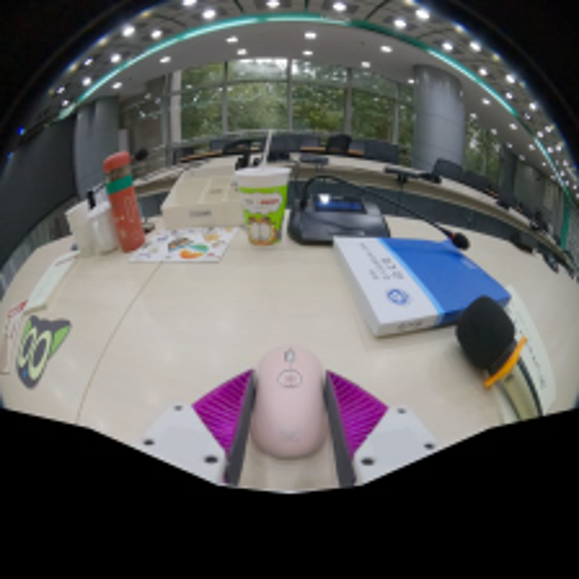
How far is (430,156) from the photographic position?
8.570 feet

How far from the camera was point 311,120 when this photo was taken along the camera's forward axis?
384.9cm

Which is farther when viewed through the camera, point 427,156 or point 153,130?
point 153,130

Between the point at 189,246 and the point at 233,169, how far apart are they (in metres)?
0.241

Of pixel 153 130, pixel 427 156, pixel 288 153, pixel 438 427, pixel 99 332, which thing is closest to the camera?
pixel 438 427

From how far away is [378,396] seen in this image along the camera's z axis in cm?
18.3

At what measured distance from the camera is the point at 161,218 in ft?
1.800

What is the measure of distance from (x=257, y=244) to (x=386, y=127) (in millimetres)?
5517

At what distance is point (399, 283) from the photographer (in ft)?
0.905

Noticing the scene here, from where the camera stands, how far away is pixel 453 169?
2.157 m

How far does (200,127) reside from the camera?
366.5 cm

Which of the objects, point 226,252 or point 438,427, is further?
point 226,252

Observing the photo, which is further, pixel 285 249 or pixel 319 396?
pixel 285 249

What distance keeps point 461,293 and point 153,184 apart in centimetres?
189.9

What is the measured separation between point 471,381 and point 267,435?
233 mm

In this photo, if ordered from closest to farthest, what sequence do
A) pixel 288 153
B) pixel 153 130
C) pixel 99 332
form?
pixel 99 332 < pixel 288 153 < pixel 153 130

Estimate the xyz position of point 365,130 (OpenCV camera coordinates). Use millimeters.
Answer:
(1711, -3569, 3951)

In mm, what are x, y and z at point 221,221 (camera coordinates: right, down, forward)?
(-149, -147, 461)

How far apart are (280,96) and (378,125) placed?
2.280 m

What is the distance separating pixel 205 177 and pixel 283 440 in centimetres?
57.2

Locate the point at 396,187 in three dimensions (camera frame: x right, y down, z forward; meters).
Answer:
(0.759, -0.721, 1.363)

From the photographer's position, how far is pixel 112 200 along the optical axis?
32.0cm

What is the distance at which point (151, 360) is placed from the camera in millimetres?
203
